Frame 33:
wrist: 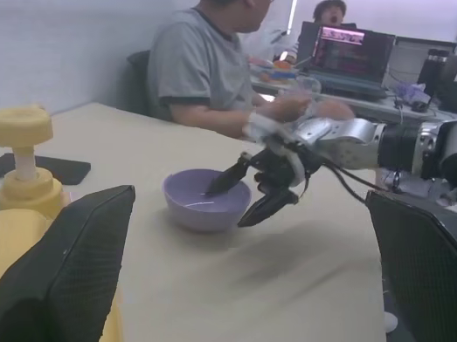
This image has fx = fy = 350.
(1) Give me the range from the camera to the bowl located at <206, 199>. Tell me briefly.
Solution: The camera is 0.519m from the bowl located at <206, 199>.
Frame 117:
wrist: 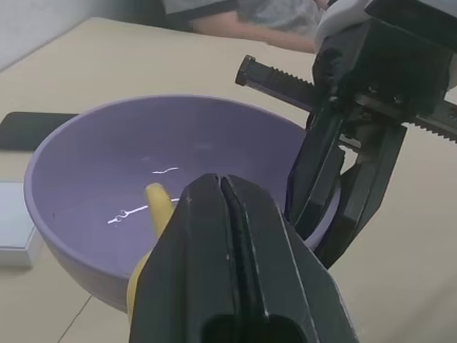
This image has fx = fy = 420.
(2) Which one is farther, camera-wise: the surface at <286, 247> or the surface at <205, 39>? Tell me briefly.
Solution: The surface at <205, 39> is the more distant one.
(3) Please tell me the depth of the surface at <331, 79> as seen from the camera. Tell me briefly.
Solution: Maybe 0.178m.
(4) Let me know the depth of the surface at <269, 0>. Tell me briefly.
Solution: That's 0.866m.
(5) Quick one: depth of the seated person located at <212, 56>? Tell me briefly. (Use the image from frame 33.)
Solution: 0.964m, roughly.
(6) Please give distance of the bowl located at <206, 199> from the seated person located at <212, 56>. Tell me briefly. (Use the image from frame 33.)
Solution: I get 0.574m.
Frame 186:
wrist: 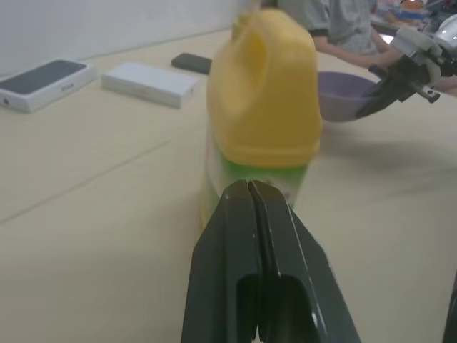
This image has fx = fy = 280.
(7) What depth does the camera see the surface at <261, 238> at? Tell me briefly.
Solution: Approximately 0.065m.
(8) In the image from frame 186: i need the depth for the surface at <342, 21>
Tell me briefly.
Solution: Its depth is about 0.985m.
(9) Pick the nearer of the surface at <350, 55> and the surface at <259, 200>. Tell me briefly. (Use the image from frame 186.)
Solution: That would be the surface at <259, 200>.
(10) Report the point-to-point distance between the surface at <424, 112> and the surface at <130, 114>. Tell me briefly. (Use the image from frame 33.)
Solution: 1.064m or so.
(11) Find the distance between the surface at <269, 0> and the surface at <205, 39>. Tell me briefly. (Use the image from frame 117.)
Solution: About 0.169m apart.
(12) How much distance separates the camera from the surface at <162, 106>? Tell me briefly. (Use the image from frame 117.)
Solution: About 0.224m from the camera.
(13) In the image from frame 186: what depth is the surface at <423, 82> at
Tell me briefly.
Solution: Maybe 0.353m.
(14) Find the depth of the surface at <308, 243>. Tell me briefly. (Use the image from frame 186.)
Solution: That's 0.064m.
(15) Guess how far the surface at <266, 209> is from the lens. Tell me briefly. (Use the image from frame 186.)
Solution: That's 0.071m.
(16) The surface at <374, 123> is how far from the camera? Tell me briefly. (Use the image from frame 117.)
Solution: The depth is 0.175m.
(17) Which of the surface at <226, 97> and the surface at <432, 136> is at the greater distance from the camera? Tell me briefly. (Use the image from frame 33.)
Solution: The surface at <226, 97>, I'd say.
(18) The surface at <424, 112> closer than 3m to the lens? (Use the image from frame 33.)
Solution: Yes
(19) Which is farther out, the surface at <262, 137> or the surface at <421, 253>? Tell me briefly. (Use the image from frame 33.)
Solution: The surface at <262, 137> is further away.
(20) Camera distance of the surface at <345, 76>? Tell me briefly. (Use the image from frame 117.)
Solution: Maybe 0.169m.
